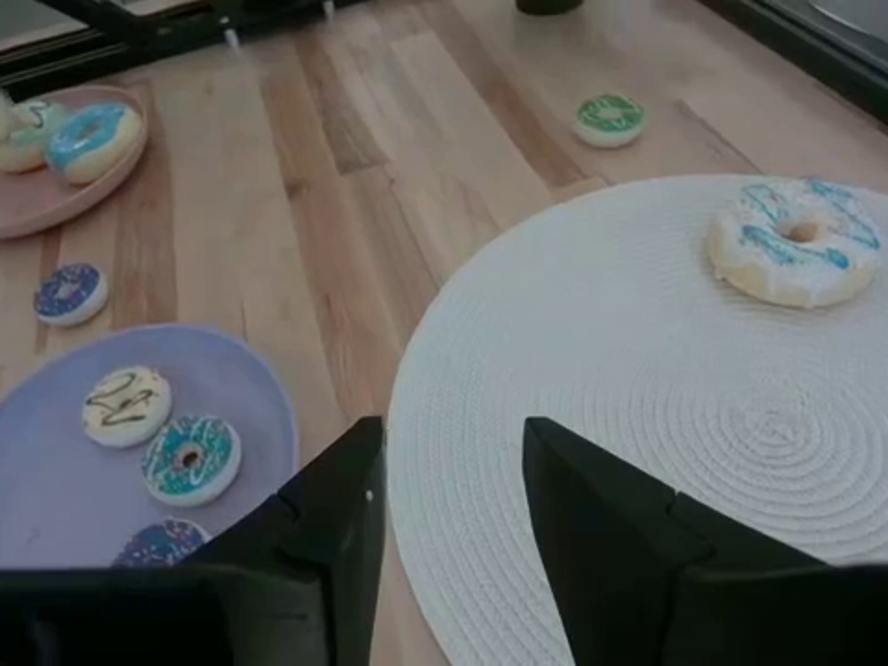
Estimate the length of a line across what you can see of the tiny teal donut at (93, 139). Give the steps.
Real size ≈ 8.0 cm
Edges: (59, 173), (127, 105)
Size in pixels = √((127 - 59)² + (173 - 105)²) = 96 px
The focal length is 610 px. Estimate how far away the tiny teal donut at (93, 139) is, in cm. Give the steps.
Distance from the camera = focal length · real size / size in pixels = 610 · 8.0 / 96 = 50.8 cm
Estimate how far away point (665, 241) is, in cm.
36.5
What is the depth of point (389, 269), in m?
0.389
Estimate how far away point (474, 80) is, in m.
0.513
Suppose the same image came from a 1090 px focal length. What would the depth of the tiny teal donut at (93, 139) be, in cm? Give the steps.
Distance from the camera = focal length · real size / size in pixels = 1090 · 8.0 / 96 = 90.8 cm
